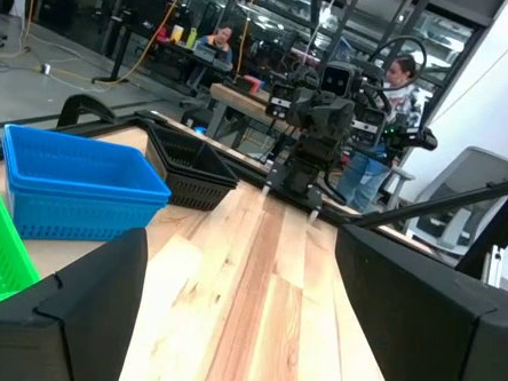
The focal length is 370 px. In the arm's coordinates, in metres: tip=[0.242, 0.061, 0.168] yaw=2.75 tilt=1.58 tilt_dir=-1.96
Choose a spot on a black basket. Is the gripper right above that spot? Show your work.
Black basket: pixel (199, 179)
Going straight down, the gripper lands: below the picture
Error right in the picture ≈ 0.026 m
Error up in the picture ≈ 0.390 m
Picture right, in the arm's axes = (cos(yaw), sin(yaw)) = (cos(2.75), sin(2.75)) = (-0.924, 0.382)
Picture up, in the arm's axes = (-sin(yaw), cos(yaw)) = (-0.382, -0.924)
Move = error right · picture right + error up · picture up = 0.026 · (-0.924, 0.382) + 0.390 · (-0.382, -0.924) = (-0.173, -0.350) m
Goal = tip + move = (0.242, 0.061) + (-0.173, -0.350) = (0.069, -0.289) m
Distance to move = √((-0.173)² + (-0.350)²) = 0.390 m
Lined up (within 0.02 m)? 0.390 ≥ 0.02, so no
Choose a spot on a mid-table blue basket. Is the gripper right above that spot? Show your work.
Mid-table blue basket: pixel (87, 190)
Going straight down, the gripper lands: below the picture
Error right in the picture ≈ -0.083 m
Error up in the picture ≈ 0.217 m
Picture right, in the arm's axes = (cos(yaw), sin(yaw)) = (cos(2.75), sin(2.75)) = (-0.924, 0.382)
Picture up, in the arm's axes = (-sin(yaw), cos(yaw)) = (-0.382, -0.924)
Move = error right · picture right + error up · picture up = -0.083 · (-0.924, 0.382) + 0.217 · (-0.382, -0.924) = (-0.006, -0.232) m
Goal = tip + move = (0.242, 0.061) + (-0.006, -0.232) = (0.236, -0.171) m
Distance to move = √((-0.006)² + (-0.232)²) = 0.232 m
Lined up (within 0.02 m)? 0.232 ≥ 0.02, so no
